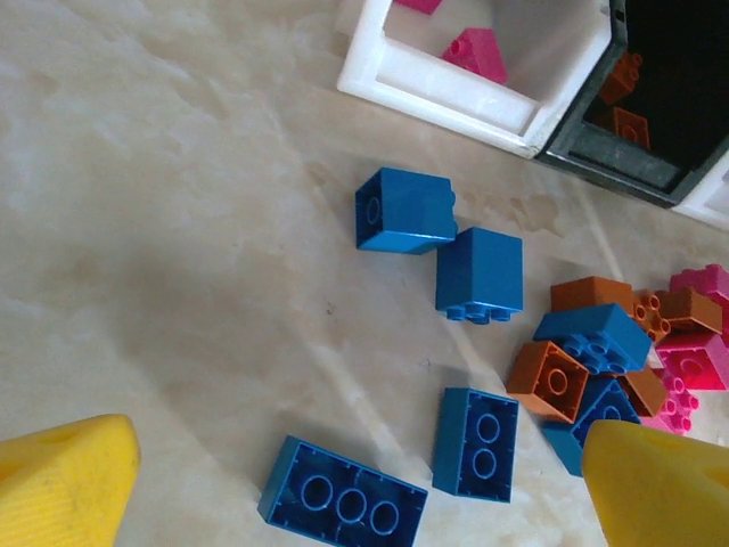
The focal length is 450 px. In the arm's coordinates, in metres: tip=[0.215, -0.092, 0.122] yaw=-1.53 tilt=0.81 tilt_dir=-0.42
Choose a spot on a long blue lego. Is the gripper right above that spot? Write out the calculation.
Long blue lego: at (342, 498)
Where the gripper would land: (249, 415)
Offset right in the picture: about 0.037 m
Offset up in the picture: about -0.033 m
Picture right, in the arm's axes = (cos(yaw), sin(yaw)) = (cos(-1.53), sin(-1.53)) = (0.041, -0.999)
Picture up, in the arm's axes = (-sin(yaw), cos(yaw)) = (0.999, 0.041)
Move = offset right * picture right + offset up * picture up = 0.037 * (0.041, -0.999) + (-0.033) * (0.999, 0.041) = (-0.031, -0.038) m
New position = tip + move = (0.215, -0.092) + (-0.031, -0.038) = (0.184, -0.130) m
Length of the move = sqrt((-0.031)^2 + (-0.038)^2) = 0.049 m
Lined up (within 0.02 m)? 0.049 >= 0.02, so no
